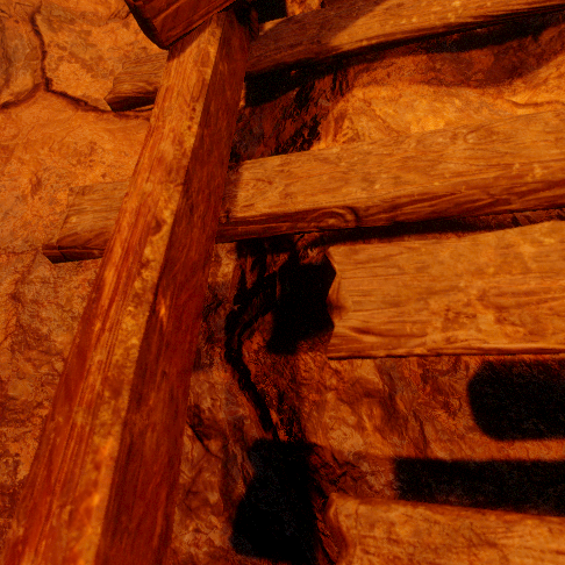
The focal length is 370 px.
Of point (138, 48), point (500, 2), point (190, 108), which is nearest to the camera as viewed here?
point (190, 108)

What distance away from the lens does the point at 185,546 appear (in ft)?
3.67

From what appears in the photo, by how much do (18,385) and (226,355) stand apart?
30.9 inches

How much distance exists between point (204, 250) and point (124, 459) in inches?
17.6

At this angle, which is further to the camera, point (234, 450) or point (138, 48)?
point (138, 48)

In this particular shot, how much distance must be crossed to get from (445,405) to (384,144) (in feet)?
2.15

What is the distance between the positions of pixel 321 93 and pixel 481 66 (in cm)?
56

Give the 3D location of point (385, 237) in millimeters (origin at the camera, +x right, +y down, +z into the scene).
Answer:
(297, -129, 1058)

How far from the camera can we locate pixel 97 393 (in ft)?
1.86

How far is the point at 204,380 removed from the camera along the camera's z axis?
1245 mm

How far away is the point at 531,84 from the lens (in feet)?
3.80

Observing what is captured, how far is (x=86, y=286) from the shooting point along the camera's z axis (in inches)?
58.4

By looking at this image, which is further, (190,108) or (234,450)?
(234,450)

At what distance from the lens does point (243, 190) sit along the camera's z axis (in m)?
0.97

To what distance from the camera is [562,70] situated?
1.10m

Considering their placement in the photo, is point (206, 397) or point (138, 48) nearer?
point (206, 397)

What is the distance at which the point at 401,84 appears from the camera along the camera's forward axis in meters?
1.25

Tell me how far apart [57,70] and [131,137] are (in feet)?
2.42

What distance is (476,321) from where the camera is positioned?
2.19 feet

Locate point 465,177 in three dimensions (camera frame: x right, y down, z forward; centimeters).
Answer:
(40, -23, 80)

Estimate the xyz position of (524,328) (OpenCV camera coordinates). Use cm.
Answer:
(42, 8, 64)

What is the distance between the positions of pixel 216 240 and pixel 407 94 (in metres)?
0.83

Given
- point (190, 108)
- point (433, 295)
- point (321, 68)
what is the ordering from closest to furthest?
1. point (433, 295)
2. point (190, 108)
3. point (321, 68)
